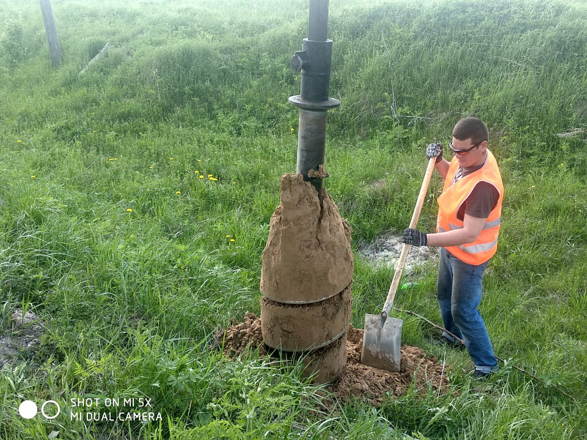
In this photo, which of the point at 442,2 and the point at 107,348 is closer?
the point at 107,348

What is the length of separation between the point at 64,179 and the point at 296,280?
12.6 feet

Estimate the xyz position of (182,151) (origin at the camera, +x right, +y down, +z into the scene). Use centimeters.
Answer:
(-153, -94, 636)

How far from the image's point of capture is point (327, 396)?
2680 mm

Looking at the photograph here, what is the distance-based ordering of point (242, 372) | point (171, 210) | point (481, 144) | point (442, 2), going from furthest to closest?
1. point (442, 2)
2. point (171, 210)
3. point (481, 144)
4. point (242, 372)

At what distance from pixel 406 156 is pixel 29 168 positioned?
4552mm

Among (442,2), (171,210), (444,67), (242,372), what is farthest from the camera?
(442,2)

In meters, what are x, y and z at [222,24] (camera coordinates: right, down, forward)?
(-1.57, -4.30, 10.16)

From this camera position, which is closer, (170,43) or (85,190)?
(85,190)

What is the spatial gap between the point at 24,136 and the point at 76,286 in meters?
4.93

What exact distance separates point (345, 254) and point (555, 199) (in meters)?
3.42

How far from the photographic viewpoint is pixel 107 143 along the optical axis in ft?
22.3

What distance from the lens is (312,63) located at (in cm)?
227

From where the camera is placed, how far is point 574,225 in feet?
15.4

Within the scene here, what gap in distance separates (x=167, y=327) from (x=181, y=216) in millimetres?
1993

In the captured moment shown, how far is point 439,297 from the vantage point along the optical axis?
3.55m

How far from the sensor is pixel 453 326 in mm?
3615

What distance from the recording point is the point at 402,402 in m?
2.71

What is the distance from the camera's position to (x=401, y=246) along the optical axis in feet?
15.6

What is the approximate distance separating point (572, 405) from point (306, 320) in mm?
1835

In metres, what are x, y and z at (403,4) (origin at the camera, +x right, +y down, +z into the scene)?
(2.08, -4.07, 8.72)

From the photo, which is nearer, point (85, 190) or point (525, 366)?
point (525, 366)

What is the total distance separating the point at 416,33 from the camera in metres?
7.85
